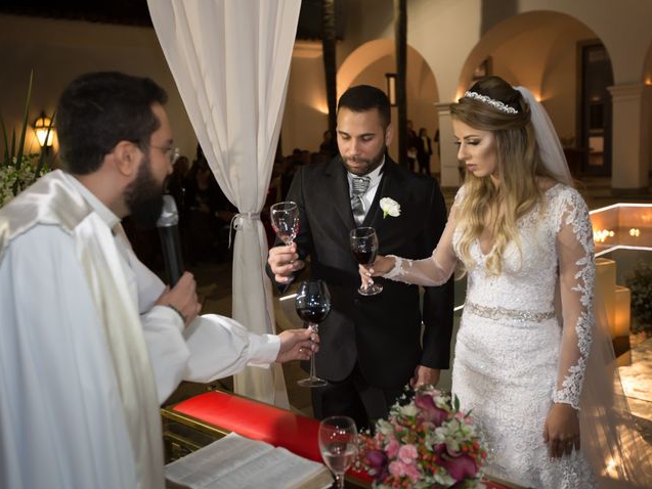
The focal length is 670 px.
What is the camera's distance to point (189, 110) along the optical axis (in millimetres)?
3474

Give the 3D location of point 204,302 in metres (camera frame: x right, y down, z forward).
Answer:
(-1.41, 0.67, 7.78)

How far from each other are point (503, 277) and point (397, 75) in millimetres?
13155

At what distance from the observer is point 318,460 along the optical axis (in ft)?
6.80

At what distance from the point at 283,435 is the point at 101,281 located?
3.17ft

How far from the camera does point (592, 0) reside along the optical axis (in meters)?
14.6

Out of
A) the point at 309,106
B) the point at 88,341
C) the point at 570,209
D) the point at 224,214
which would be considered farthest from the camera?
the point at 309,106

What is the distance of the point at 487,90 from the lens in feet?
8.08

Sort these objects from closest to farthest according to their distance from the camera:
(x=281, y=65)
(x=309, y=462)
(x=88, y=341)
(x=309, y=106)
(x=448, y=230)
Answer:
1. (x=88, y=341)
2. (x=309, y=462)
3. (x=448, y=230)
4. (x=281, y=65)
5. (x=309, y=106)

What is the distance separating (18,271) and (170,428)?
115cm

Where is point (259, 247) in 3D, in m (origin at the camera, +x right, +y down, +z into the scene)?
(-0.35, 0.01, 3.58)

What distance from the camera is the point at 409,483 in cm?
148

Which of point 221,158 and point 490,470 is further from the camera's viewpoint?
point 221,158

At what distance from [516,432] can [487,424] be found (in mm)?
123

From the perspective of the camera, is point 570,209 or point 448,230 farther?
point 448,230

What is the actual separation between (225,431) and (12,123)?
12.7 metres

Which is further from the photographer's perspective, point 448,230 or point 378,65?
point 378,65

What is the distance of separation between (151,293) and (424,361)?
4.33ft

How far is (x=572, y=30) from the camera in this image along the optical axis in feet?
66.5

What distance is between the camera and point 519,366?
2.53 m

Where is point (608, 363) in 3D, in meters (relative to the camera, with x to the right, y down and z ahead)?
(1.19, 0.50, 2.84)

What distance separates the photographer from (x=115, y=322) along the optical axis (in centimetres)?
157

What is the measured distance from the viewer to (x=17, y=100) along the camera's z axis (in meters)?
13.3
